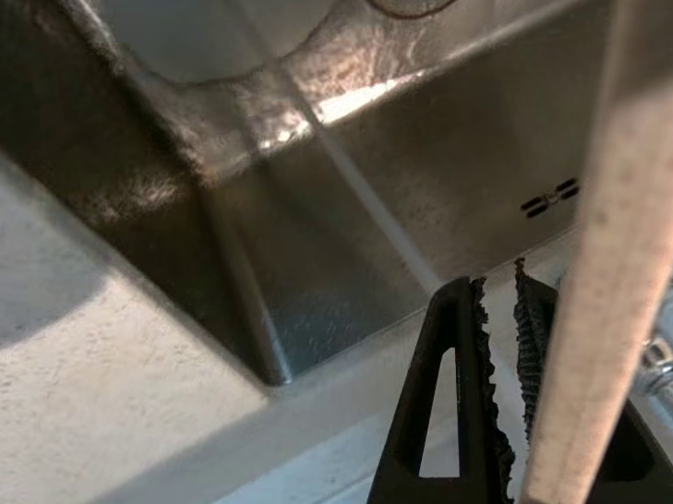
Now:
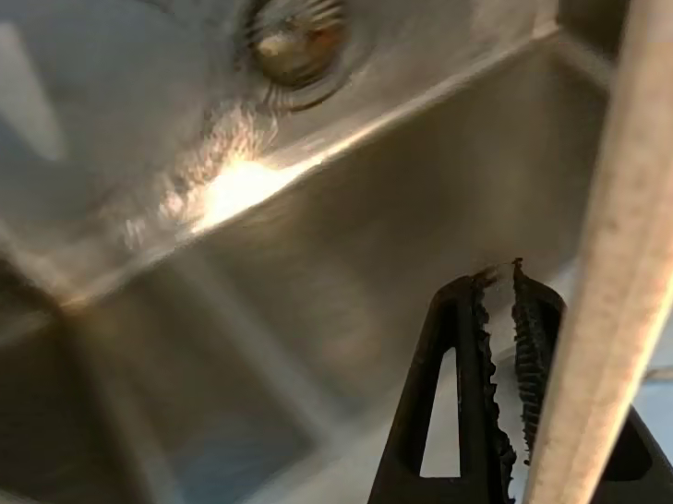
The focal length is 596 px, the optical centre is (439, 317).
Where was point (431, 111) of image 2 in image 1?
[538, 31]
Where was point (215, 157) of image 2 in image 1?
[337, 57]
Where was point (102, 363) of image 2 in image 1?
[228, 231]
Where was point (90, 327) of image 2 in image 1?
[221, 201]
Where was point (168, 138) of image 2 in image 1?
[299, 36]
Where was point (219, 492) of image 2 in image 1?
[316, 346]
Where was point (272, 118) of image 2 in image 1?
[390, 25]
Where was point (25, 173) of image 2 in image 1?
[183, 54]
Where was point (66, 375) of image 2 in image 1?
[201, 233]
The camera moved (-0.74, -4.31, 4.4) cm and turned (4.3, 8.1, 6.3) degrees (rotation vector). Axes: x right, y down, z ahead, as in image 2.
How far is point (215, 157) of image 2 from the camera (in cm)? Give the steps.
In image 1: (337, 57)
Lens distortion: small
With the camera's turn undone = (337, 57) rotated by (-4.3, -8.1, -6.3) degrees = (226, 117)
Parallax in y = 117 − 157 = -40 px
Pixels from centre = 117 − 317 = -200 px
Depth = (focal length × move down − pixels from centre × move ahead) ÷ parallax = (596 × (-4.31) − (-200) × 4.4) ÷ (-40) = (-2568.76 − (-880)) ÷ (-40) = -1688.76 ÷ (-40) = 42.2 cm
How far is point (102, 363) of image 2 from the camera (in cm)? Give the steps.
In image 1: (228, 231)
Lens distortion: small
With the camera's turn undone = (228, 231) rotated by (-4.3, -8.1, -6.3) degrees = (123, 302)
Parallax in y = 302 − 363 = -61 px
Pixels from centre = 302 − 317 = -15 px
Depth = (focal length × move down − pixels from centre × move ahead) ÷ parallax = (596 × (-4.31) − (-15) × 4.4) ÷ (-61) = (-2568.76 − (-66)) ÷ (-61) = -2502.76 ÷ (-61) = 41.0 cm
